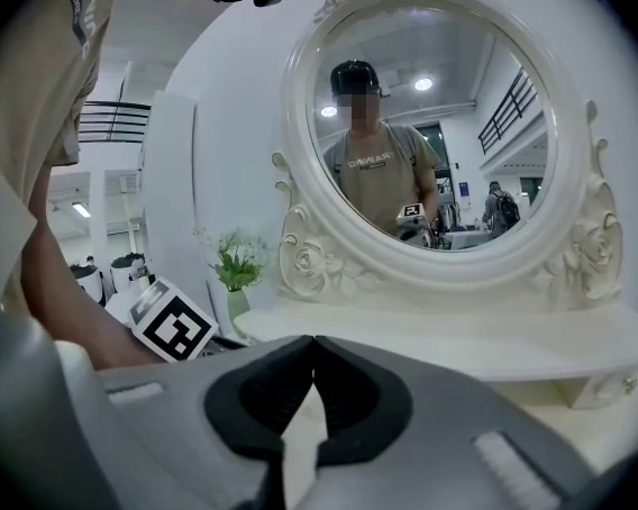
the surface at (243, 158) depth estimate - 0.47 metres
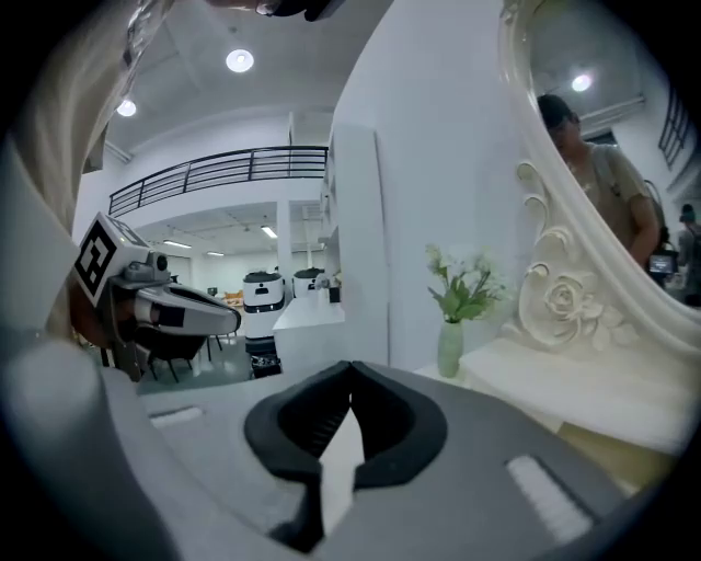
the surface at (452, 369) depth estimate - 0.30 metres
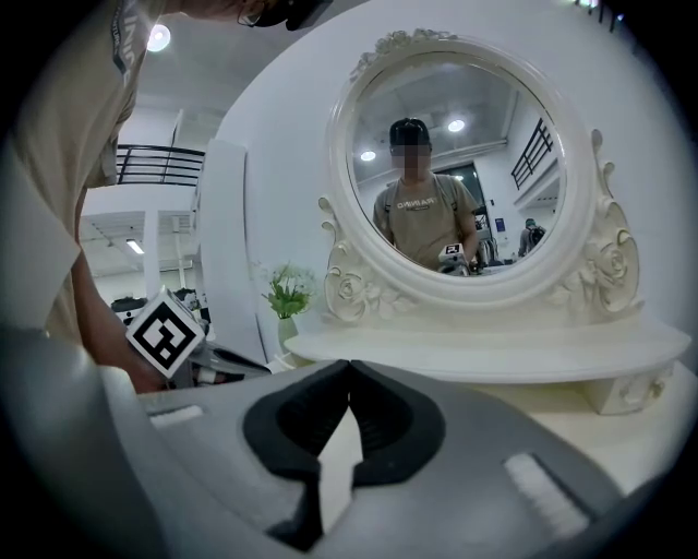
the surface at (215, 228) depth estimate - 0.71 metres
